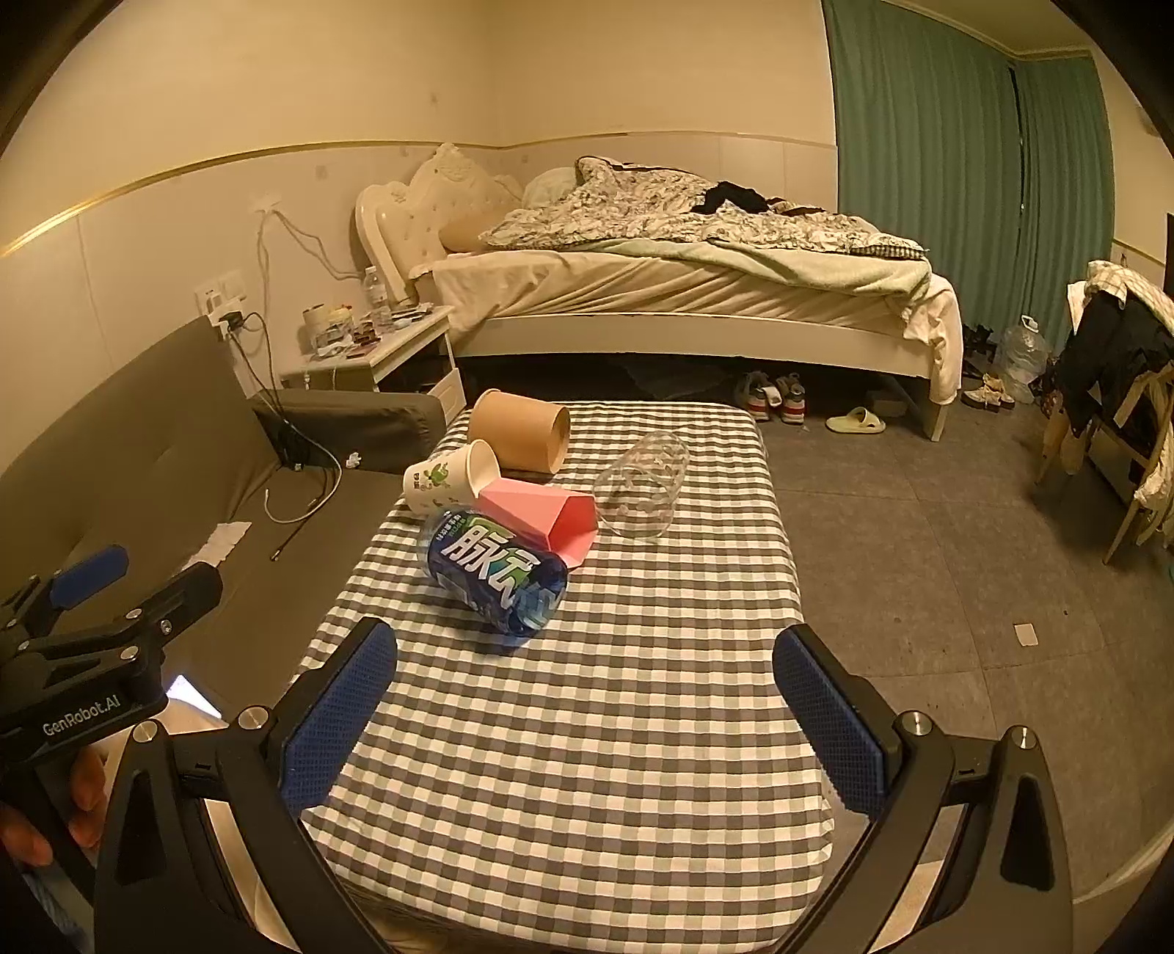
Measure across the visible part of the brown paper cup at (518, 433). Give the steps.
Real size: about 10.4 cm
Edge pixels: (470, 421), (566, 445)
Size in pixels = sqrt((566 - 470)^2 + (445 - 421)^2) = 99 px
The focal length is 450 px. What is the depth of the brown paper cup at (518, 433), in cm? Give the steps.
Depth = focal length * real size / size in pixels = 450 * 10.4 / 99 = 47.3 cm
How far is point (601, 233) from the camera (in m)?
1.305
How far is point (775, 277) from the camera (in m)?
1.163
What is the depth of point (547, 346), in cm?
146.4
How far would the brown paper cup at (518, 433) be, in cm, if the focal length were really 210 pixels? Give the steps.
Depth = focal length * real size / size in pixels = 210 * 10.4 / 99 = 22.1 cm
